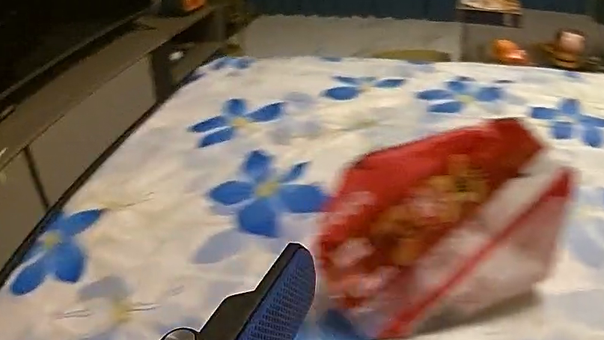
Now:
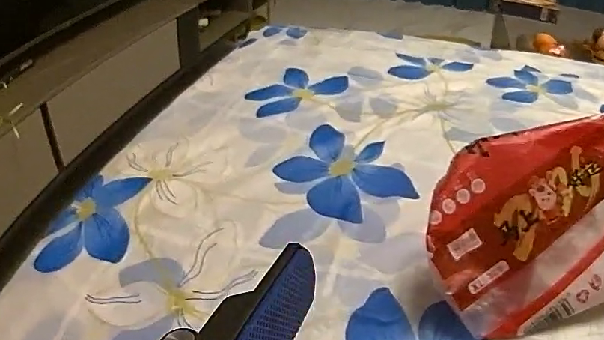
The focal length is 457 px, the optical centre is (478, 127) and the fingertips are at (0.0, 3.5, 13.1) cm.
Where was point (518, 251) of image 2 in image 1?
[402, 257]
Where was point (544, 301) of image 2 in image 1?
[433, 303]
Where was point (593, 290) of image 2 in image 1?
[484, 292]
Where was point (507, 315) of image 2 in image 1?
[397, 317]
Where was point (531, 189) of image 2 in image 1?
[411, 198]
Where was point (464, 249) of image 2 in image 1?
[351, 257]
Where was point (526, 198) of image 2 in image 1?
[407, 207]
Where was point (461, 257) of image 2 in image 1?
[348, 264]
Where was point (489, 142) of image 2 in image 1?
[375, 156]
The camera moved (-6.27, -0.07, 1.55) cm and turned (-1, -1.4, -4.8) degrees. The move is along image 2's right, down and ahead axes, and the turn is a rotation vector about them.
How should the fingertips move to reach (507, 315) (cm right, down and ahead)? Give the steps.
Match in image 1: (397, 317)
Lens distortion: too large to triangulate
Estimated depth ~ 21.7 cm
Right of the camera ~ 1.5 cm
Down from the camera ~ 9.5 cm
Offset = (right, down, depth) - fingertips = (1.5, 9.5, 21.7) - (0.0, 3.5, 13.1) = (1.5, 6.0, 8.6) cm
If I closed now, would that point be between the fingertips? no
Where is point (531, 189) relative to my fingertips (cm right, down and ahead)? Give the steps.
Match in image 1: (411, 198)
Lens distortion: small
With the camera's turn undone = (411, 198) rotated by (1, 1.4, 4.8) degrees = (417, 184)
Disparity in x = 417 - 531 = -114 px
Pixels from centre = 417 - 478 = -61 px
Depth = (focal length * move right - pixels from centre * move ahead) / disparity = (457 * (-6.27) - (-61) * 1.55) / (-114) = (-2865.39 - (-94.55)) / (-114) = -2770.84 / (-114) = 24.3 cm
Right of the camera = (x - centre x) * depth / focal length = (531 - 478) * 24.3 / 457 = 2.8 cm
Down from the camera = (y - centre y) * depth / focal length = (189 - 127) * 24.3 / 457 = 3.3 cm
Offset = (right, down, depth) - fingertips = (2.8, 3.3, 24.3) - (0.0, 3.5, 13.1) = (2.8, -0.2, 11.2) cm
If I closed now, would that point be between the fingertips? no
